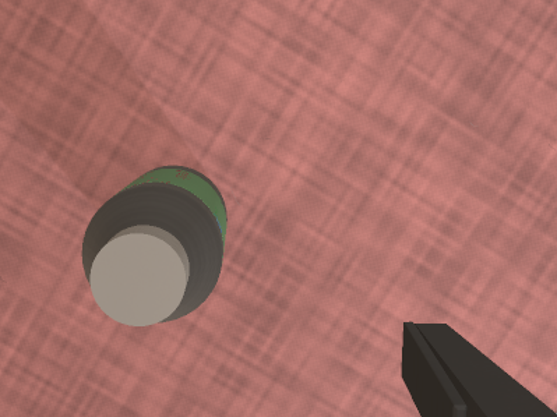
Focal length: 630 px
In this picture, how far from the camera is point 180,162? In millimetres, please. Approximately 293 mm.
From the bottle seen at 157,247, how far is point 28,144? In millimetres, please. Approximately 130 mm.
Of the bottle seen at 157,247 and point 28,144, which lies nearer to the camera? The bottle seen at 157,247.
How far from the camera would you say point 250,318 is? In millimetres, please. Approximately 308 mm.
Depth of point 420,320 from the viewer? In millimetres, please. Approximately 313 mm.
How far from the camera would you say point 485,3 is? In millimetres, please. Approximately 289 mm.
